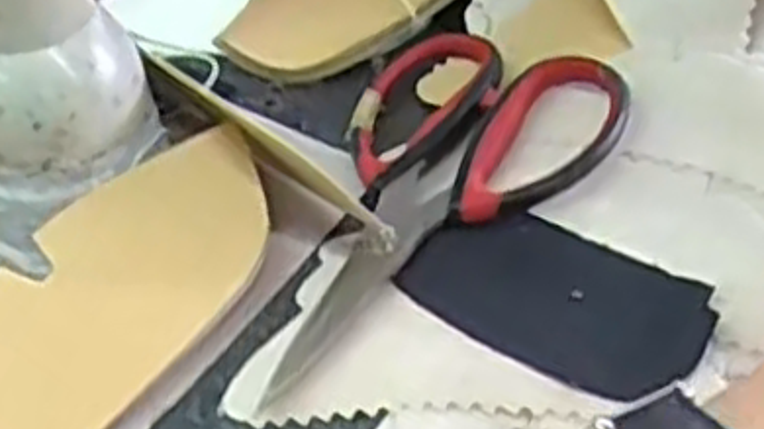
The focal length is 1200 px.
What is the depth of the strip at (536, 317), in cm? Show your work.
Edges: (419, 248), (700, 361)
Actual size ≈ 10.2 cm
Size in the image = √((700 - 419)² + (361 - 248)²) = 303 px
Depth = focal length · actual size / size in the image = 1200 · 10.2 / 303 = 40.4 cm
